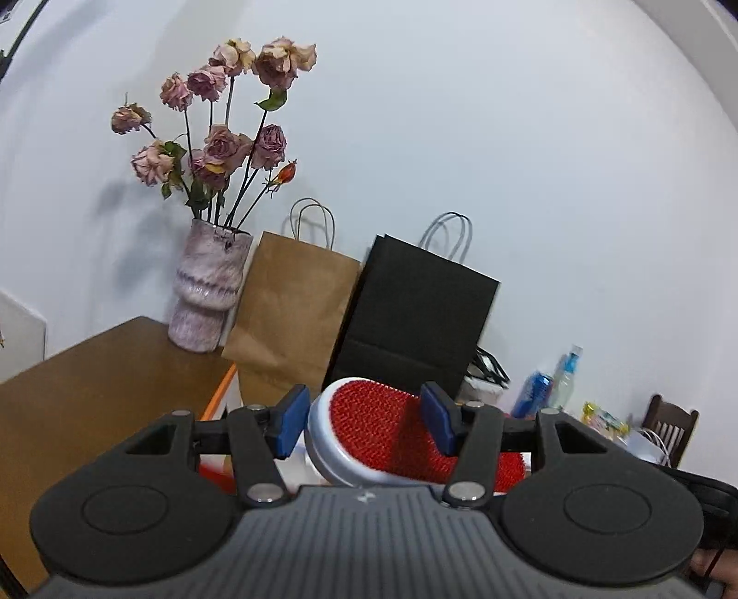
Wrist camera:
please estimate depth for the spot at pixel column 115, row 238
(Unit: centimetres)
Roughly 62.9 cm
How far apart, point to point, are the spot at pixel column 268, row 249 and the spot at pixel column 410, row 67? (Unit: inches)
Roughly 20.4 in
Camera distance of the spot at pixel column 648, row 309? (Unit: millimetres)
Roughly 830 mm
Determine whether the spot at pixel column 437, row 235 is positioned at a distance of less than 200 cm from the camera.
Yes
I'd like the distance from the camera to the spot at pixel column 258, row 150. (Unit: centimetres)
Roughly 47.2 cm
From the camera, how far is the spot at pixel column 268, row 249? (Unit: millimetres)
Roughly 646 mm
